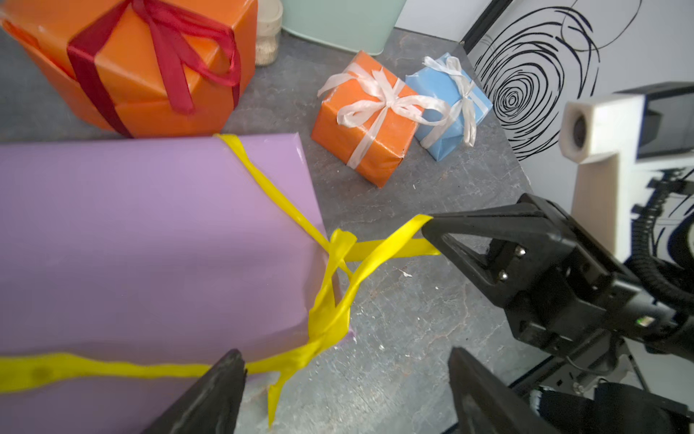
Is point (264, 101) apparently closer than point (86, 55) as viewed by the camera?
No

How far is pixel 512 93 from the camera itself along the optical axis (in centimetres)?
62.9

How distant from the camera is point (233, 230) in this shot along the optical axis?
0.171 meters

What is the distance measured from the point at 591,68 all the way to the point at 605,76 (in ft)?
0.105

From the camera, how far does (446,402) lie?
0.324m

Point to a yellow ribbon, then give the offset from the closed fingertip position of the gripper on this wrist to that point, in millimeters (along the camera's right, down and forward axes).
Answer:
[378, 248], offset (26, -29, 90)

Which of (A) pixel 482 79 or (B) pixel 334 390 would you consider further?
(A) pixel 482 79

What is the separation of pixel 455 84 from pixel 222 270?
0.472 metres

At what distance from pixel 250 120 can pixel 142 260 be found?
0.263 metres

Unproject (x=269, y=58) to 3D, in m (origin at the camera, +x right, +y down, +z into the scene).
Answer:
(-0.119, -0.239, 0.384)

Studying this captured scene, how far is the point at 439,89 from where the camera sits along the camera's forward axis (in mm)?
414

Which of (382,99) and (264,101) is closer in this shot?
(382,99)

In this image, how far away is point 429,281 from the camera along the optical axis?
376mm

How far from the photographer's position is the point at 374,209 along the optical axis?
38.3 centimetres

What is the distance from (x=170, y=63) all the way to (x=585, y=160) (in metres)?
0.315

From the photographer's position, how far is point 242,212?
0.580 ft

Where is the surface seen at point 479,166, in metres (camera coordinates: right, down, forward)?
(0.287, -0.105, 0.516)

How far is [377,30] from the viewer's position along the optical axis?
17.21 inches
